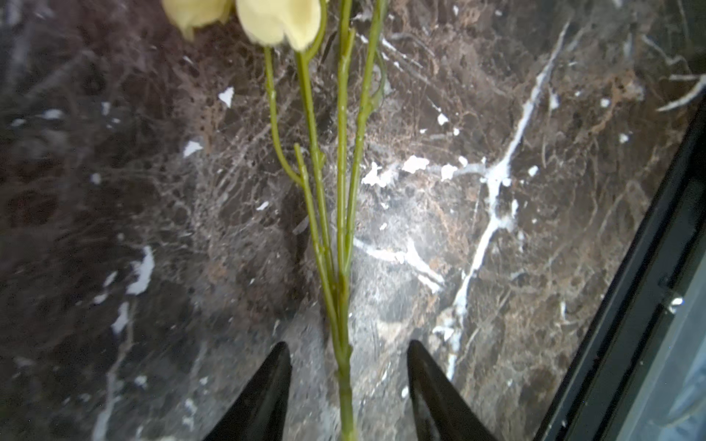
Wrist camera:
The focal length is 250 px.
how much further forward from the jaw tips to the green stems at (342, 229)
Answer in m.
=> 0.047 meters or so.
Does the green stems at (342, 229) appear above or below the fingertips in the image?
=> The green stems at (342, 229) appears above the fingertips in the image.
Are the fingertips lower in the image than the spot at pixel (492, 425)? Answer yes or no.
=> No.
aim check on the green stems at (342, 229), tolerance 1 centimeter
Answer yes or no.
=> No
